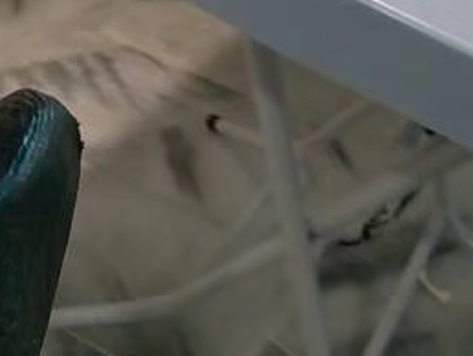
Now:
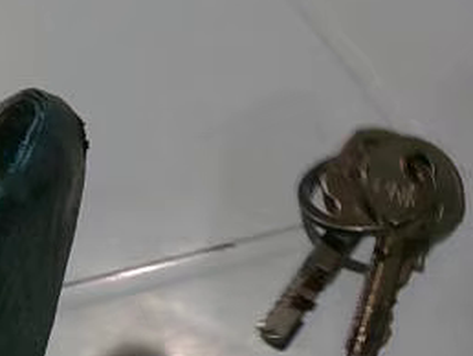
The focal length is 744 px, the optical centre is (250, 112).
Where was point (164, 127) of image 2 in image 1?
out of view
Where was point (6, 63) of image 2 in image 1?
out of view
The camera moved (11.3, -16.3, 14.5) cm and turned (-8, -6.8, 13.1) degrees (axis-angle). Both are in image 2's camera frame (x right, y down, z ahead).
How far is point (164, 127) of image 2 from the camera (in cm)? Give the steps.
Same point in image 1: out of view, so can't triangulate
Estimated depth ≈ 16.1 cm
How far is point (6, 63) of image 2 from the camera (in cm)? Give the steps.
Same point in image 1: out of view, so can't triangulate
Estimated depth ≈ 17.5 cm
